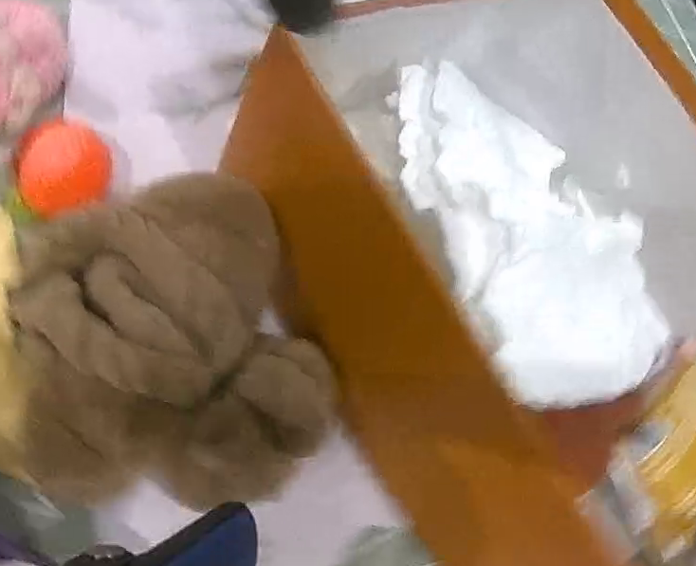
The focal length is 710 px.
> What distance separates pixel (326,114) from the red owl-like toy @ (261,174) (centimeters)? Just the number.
not visible
> Point to an orange ball, then give the depth in centimeters.
(62,167), 27.4 cm
